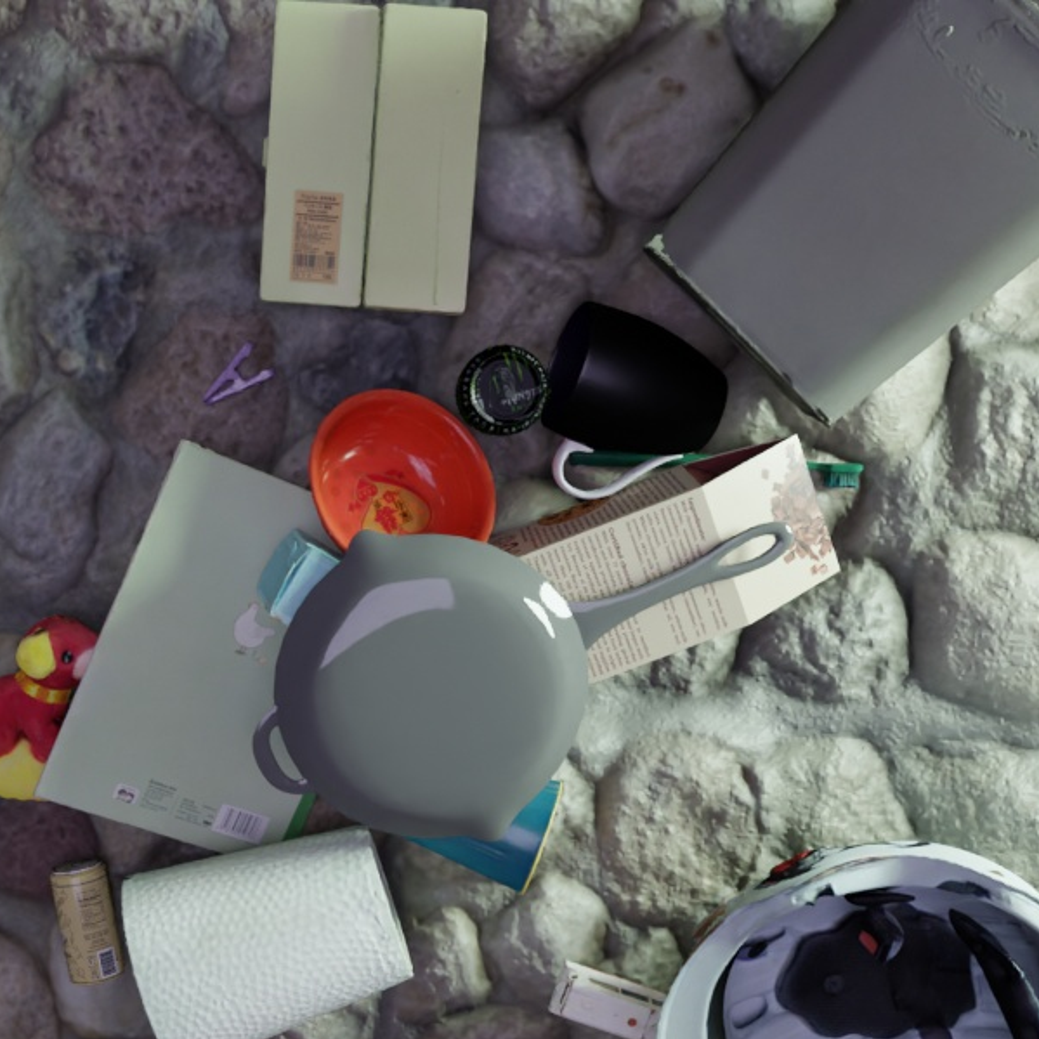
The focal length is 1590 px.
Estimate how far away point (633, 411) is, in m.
0.96
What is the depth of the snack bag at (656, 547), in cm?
101.3
